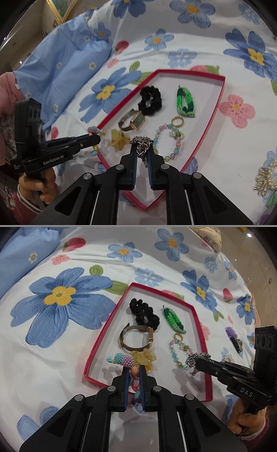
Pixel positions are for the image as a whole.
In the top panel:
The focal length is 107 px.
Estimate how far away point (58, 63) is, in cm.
50.0
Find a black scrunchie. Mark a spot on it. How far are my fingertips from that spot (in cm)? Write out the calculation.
Where the fingertips would meet: at (141, 148), depth ≈ 12.9 cm
Black scrunchie: at (150, 100), depth ≈ 24.6 cm
Forward = object depth − fingertip depth = 24.6 − 12.9 = 11.7 cm
Right of the fingertips ≈ 2.3 cm
Down from the fingertips ≈ -7.9 cm
Straight-line distance = √(forward² + right² + down²) = √(11.7² + 2.3² + (-7.9)²) = 14.3 cm
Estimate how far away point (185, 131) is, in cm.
17.0
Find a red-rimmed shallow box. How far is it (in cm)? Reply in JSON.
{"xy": [218, 98], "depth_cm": 14.6}
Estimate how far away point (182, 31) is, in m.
0.30
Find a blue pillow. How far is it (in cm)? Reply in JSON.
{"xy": [62, 72], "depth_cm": 47.5}
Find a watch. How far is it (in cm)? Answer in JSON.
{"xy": [135, 121], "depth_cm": 21.5}
